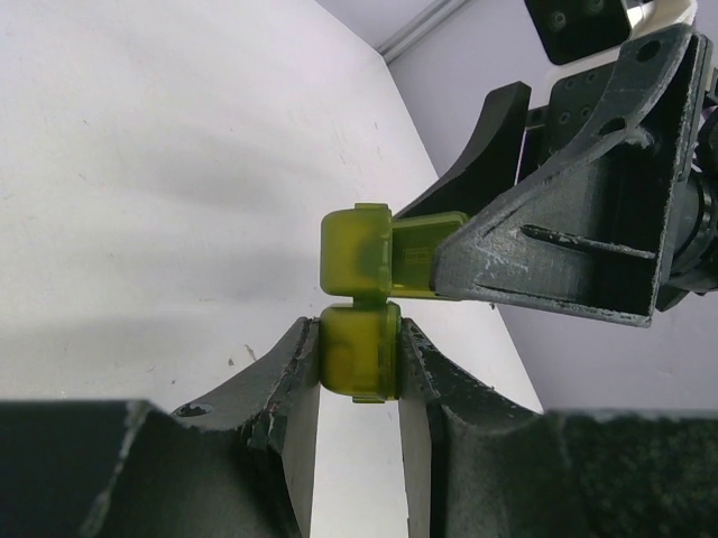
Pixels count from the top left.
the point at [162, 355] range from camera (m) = 0.206
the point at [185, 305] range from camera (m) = 0.228
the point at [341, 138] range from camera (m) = 0.475
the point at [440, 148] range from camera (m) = 0.741
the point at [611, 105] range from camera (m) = 0.145
